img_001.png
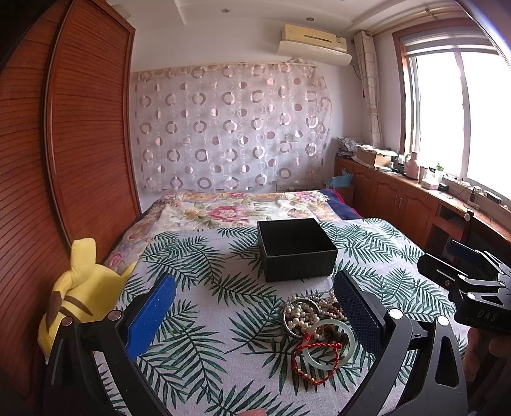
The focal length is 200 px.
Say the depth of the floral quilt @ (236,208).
4 feet
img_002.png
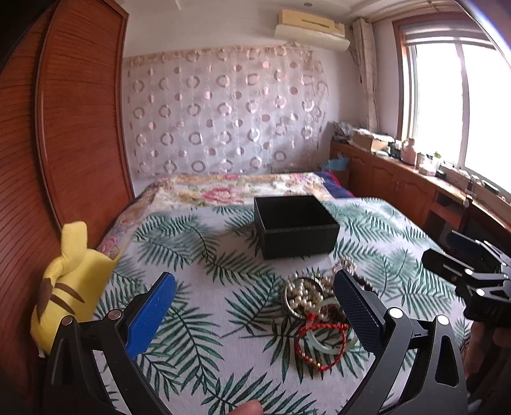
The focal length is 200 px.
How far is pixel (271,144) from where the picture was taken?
7 feet
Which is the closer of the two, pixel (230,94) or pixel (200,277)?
Pixel (200,277)
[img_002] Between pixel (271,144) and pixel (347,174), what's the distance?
3 feet
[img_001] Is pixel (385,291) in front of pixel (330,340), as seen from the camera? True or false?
False
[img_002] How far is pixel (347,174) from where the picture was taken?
6 feet
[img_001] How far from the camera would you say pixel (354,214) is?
4 feet
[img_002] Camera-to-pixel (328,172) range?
5 feet
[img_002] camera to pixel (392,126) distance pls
5 feet
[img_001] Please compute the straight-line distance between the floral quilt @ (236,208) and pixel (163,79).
6 feet
